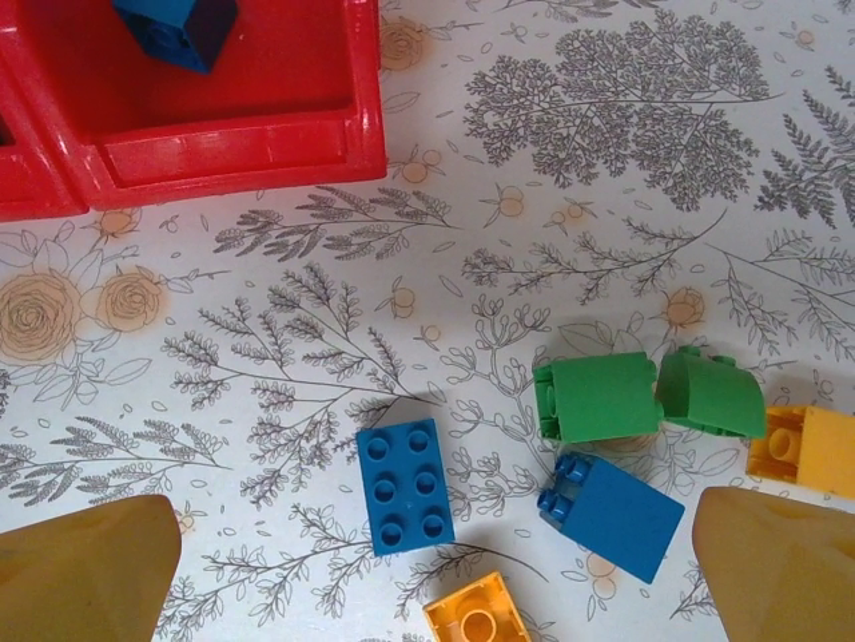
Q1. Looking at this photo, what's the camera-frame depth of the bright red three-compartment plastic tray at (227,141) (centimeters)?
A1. roughly 19.9 cm

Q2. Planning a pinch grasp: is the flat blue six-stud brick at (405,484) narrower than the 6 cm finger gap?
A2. yes

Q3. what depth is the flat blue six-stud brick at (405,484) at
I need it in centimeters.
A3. roughly 20.2 cm

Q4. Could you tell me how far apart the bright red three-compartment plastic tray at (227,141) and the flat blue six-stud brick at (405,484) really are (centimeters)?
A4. roughly 14.9 cm

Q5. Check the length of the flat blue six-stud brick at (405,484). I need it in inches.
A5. roughly 1.9 in

